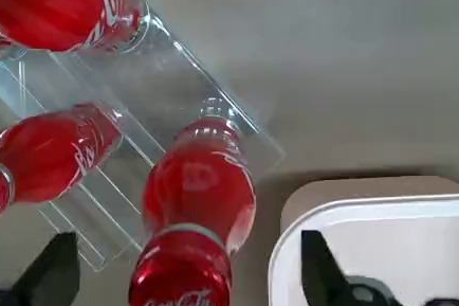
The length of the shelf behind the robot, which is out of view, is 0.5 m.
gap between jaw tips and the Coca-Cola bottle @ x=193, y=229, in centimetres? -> About 3.4 centimetres straight-line.
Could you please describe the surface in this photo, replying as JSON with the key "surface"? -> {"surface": "a plain, smooth greyish-beige surface"}
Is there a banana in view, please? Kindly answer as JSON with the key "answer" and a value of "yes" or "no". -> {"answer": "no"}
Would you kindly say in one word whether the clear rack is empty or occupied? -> Occupied
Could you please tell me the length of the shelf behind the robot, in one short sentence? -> The shelf behind the robot is 0.5 m long.
